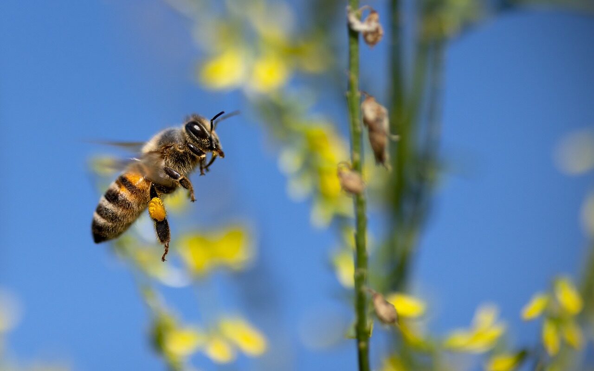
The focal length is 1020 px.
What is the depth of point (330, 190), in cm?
9.0
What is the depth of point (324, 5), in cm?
10.2
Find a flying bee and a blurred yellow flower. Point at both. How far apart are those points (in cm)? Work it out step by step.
Flying bee: at (157, 178), depth ≈ 8.6 cm
Blurred yellow flower: at (216, 250), depth ≈ 9.0 cm
Offset across the image ≈ 0.8 cm
Depth offset = 9.0 − 8.6 = 0.4 cm
Distance = √(offset across the image² + depth offset²) = √(0.8² + 0.4²) = 0.9 cm
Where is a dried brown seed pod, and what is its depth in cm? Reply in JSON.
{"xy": [377, 128], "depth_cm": 6.5}
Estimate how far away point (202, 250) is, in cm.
8.9
